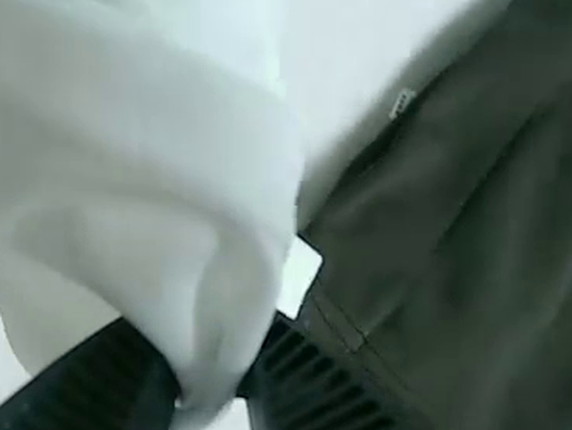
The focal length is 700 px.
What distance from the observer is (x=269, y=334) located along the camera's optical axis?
122 millimetres

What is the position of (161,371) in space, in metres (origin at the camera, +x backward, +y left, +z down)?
(-0.115, 0.021, 0.026)

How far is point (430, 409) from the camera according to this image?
272 mm

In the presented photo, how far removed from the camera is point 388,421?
9.6 cm

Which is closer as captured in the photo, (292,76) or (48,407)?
(48,407)

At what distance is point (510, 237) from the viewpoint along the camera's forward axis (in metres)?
0.26

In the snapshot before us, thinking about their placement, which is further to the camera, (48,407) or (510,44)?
(510,44)

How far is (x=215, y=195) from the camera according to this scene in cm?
12.6

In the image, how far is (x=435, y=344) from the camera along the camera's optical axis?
26.3 centimetres

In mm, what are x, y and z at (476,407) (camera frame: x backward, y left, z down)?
(-278, -74, 75)

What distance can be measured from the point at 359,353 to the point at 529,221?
0.08 metres

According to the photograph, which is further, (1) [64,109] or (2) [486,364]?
(2) [486,364]

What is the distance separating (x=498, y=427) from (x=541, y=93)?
132 millimetres

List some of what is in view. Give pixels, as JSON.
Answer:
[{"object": "white shirt", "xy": [84, 160]}]

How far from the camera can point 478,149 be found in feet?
0.84

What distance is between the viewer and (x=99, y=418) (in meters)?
0.10

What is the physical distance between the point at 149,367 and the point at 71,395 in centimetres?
1.4

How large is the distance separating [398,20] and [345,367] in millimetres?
174
